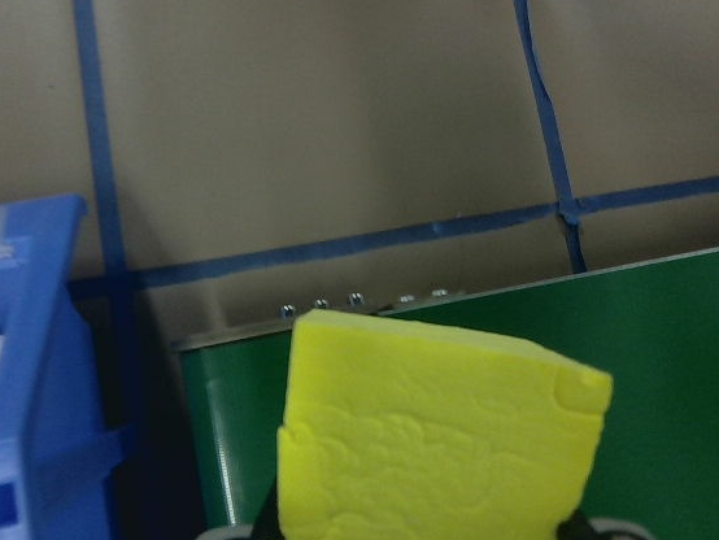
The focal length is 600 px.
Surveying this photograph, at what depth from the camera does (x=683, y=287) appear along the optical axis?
0.279 meters

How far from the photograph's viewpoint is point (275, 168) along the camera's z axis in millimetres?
325

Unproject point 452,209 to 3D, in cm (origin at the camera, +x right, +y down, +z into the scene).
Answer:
(5.2, -3.4, 33.5)

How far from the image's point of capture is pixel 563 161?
1.146 feet

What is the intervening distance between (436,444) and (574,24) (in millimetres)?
329

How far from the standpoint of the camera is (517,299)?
0.880 feet

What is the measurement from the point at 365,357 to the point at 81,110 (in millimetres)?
267

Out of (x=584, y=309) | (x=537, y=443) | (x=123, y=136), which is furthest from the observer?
(x=123, y=136)

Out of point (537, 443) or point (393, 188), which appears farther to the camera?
point (393, 188)

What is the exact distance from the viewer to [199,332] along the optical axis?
306 millimetres

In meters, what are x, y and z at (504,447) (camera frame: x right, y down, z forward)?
(0.028, 0.034, 0.116)

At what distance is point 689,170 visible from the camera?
36.1 centimetres

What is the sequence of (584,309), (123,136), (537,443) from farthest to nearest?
(123,136)
(584,309)
(537,443)

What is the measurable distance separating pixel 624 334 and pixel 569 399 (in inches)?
6.87

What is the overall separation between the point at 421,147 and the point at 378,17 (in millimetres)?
80

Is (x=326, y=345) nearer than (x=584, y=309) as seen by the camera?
Yes

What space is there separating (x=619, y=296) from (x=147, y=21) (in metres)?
0.282

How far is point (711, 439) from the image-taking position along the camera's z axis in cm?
26.8

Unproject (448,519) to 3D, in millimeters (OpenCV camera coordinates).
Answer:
(17, 49, 117)

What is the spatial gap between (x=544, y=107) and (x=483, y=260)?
101mm

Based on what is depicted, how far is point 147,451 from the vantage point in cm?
29.4

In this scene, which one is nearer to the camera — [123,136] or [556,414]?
[556,414]

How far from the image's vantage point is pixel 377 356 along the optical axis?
116 millimetres
